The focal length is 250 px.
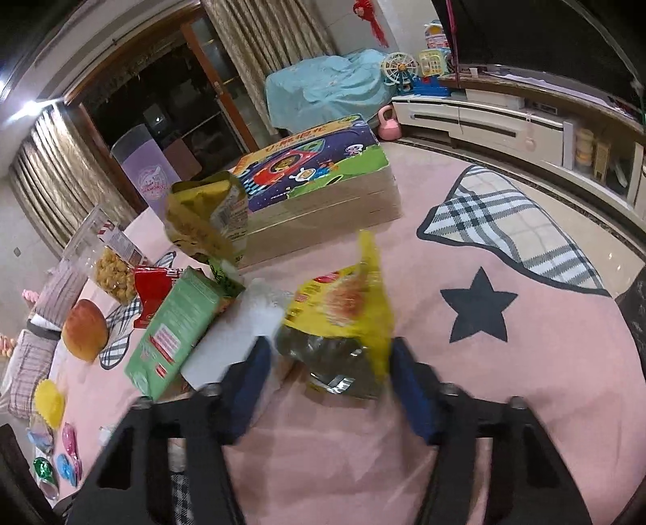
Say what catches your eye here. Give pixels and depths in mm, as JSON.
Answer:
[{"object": "flat puzzle box", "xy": [319, 182], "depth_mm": 178}, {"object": "yellow snack bag", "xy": [343, 323], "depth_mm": 95}]

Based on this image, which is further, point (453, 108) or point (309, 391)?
point (453, 108)

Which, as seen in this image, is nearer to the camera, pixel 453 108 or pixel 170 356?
pixel 170 356

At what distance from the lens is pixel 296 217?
0.187 meters

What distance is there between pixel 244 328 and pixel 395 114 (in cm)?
178.2

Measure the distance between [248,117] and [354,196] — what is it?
2519 mm

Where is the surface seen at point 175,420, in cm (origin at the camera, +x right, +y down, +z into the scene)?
(-4.8, 4.4, 5.7)

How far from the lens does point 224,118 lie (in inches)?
104.26

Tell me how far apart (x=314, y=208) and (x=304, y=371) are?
0.380ft

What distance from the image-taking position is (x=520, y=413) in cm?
5.3

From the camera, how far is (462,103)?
0.895 meters

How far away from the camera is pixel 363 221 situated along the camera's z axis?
0.606 feet

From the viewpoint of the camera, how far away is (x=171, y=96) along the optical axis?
2.029 m

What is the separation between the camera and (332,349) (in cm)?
9.3

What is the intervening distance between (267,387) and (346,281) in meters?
0.072

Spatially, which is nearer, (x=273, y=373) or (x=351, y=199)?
(x=273, y=373)

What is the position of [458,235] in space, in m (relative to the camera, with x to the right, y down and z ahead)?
(0.086, -0.028, 0.147)

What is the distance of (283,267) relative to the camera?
7.66 inches
